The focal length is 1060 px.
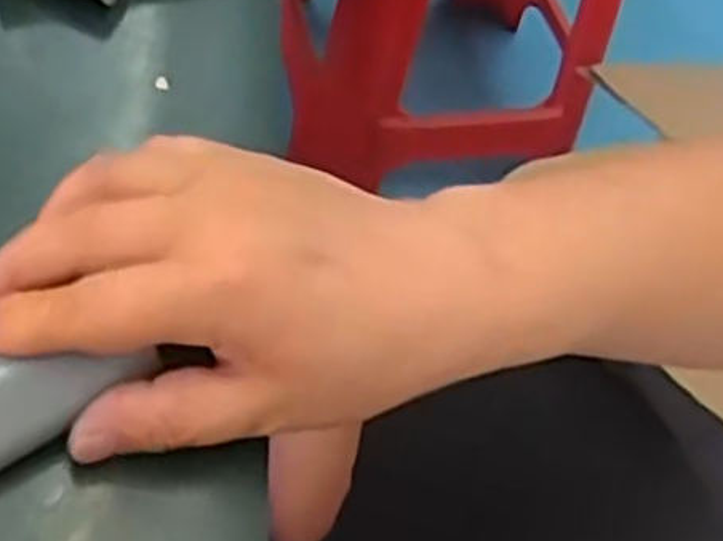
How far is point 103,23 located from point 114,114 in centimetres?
5.5

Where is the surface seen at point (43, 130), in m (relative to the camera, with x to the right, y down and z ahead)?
(-0.124, -0.054, 0.400)

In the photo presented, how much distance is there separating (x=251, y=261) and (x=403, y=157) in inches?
41.36

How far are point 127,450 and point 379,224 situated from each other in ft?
0.333

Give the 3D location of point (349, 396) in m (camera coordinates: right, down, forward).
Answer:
(-0.004, 0.036, 0.316)

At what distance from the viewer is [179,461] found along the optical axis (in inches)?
12.64

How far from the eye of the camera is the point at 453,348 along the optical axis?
0.328m

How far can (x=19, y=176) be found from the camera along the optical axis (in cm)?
38.3

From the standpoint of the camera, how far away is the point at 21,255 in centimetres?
31.7

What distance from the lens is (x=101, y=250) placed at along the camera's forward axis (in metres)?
0.308

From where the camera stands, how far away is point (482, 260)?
12.99 inches

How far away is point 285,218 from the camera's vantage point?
31.0 centimetres

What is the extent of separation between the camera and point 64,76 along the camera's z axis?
1.380ft

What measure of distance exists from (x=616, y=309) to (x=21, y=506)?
0.200 m

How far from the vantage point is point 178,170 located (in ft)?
1.061

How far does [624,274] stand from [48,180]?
8.22 inches

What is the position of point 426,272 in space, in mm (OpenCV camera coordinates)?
(19, 0, 320)
